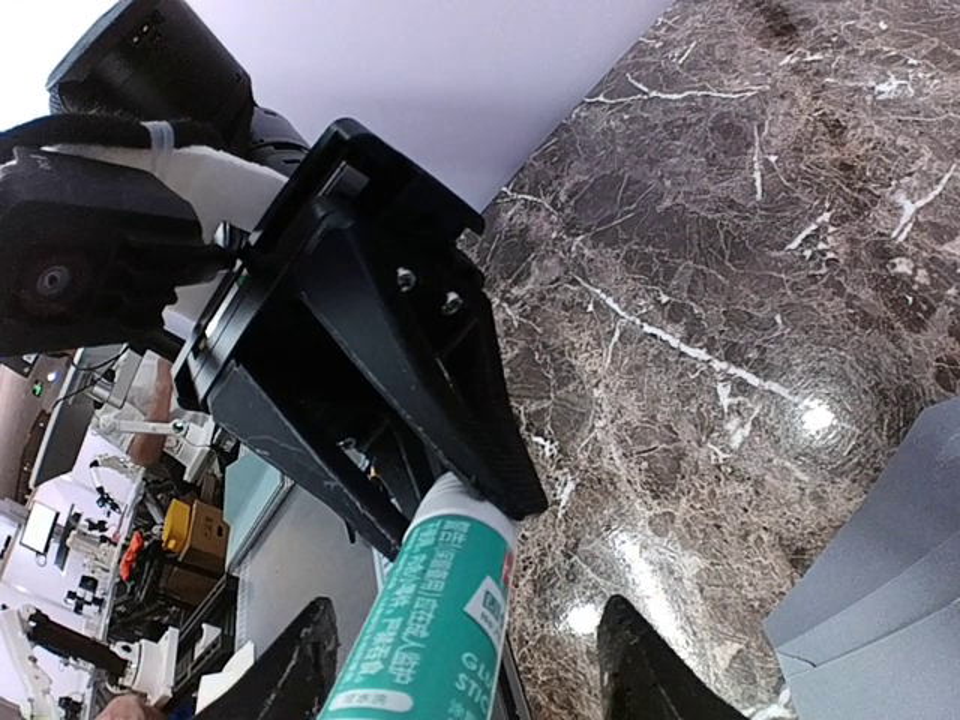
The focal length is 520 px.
depth of the teal-and-white glue stick at (425,659)	6cm
